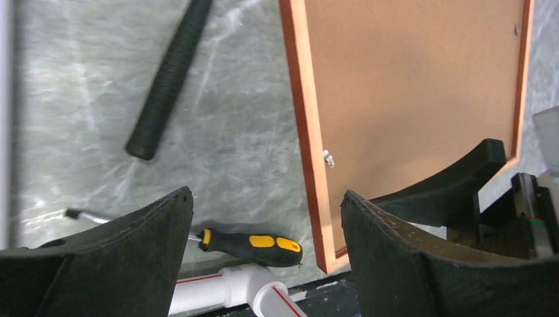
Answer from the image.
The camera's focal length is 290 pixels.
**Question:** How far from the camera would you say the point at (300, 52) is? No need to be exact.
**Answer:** That's 25 centimetres.

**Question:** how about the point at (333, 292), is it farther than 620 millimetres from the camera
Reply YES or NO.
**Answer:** NO.

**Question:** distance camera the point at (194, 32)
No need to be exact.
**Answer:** It's roughly 21 centimetres from the lens.

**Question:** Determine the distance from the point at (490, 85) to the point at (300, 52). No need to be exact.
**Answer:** Just about 35 centimetres.

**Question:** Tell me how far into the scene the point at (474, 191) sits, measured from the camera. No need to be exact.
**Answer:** Estimated at 20 centimetres.

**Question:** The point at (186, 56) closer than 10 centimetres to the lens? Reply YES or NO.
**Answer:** NO.

